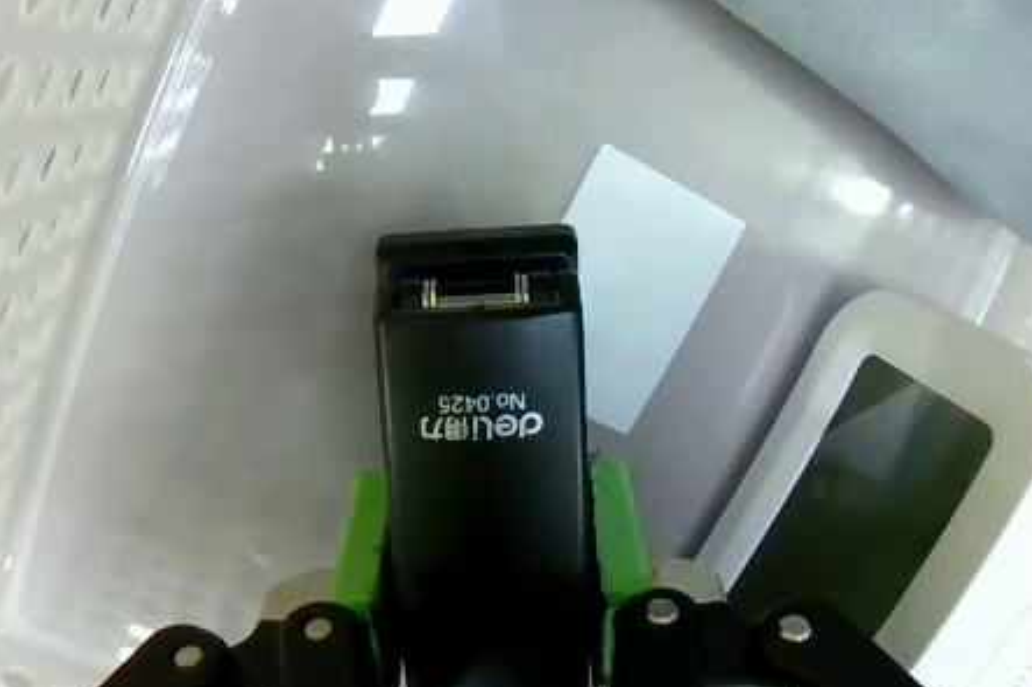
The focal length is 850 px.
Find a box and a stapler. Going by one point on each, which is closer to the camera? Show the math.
Box: pixel (919, 492), depth ≈ 12.6 cm
Stapler: pixel (476, 394), depth ≈ 10.5 cm
Compare the depths: 10.5 < 12.6
Closer to the camera: stapler
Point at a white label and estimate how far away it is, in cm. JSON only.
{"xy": [651, 268], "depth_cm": 16.4}
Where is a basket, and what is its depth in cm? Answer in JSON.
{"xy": [36, 282], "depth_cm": 13.4}
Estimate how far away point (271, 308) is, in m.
0.158
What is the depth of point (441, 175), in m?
0.156
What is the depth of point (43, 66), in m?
0.104
